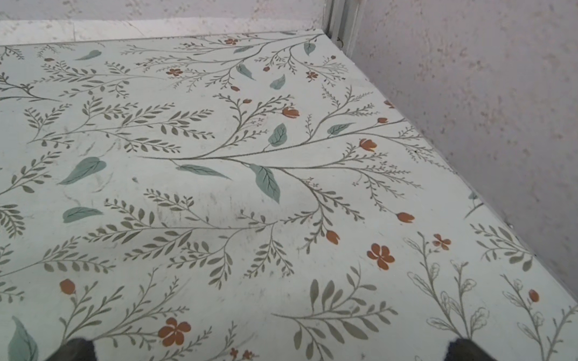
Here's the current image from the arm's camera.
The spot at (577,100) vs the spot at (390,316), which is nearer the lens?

Should be the spot at (390,316).

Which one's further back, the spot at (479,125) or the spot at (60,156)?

Looks like the spot at (479,125).

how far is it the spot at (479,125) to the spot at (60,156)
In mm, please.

They're about 353 millimeters apart.

